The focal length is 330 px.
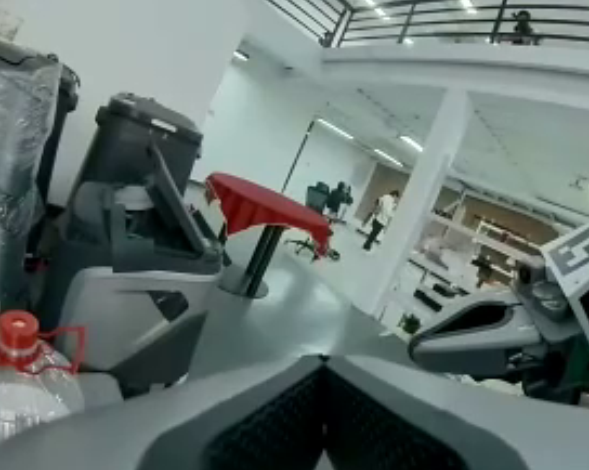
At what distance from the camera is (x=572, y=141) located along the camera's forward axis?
284.8cm

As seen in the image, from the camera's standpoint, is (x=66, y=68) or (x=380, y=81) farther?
(x=380, y=81)

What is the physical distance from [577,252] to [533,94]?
2757mm

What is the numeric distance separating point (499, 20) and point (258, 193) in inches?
115.10

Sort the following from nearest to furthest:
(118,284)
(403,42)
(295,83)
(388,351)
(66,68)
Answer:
(118,284) < (66,68) < (388,351) < (403,42) < (295,83)

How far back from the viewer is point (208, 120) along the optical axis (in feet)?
16.356

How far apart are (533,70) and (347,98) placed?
375.1 cm

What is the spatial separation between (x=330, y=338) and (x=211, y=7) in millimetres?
2632

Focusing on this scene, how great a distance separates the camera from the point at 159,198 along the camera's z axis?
3.390 feet

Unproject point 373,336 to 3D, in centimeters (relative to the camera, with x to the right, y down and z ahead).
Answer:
(66.3, 88.2, 272.3)

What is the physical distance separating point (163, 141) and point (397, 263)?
2.233 meters

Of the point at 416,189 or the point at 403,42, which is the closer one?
the point at 416,189

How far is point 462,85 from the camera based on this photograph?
2.613 metres

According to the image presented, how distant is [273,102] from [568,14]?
4.478 metres

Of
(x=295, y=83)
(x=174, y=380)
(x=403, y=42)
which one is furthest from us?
(x=295, y=83)

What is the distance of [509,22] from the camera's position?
2517 millimetres

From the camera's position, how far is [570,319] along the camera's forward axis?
0.640 ft

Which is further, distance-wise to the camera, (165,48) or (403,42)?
(403,42)

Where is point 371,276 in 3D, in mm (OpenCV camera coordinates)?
(736, 406, 3113)

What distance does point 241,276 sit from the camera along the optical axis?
9.163ft

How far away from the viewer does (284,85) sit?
5.384 meters

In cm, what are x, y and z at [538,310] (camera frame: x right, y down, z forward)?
(19.2, 6.5, 22.1)

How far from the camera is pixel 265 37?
3775 millimetres
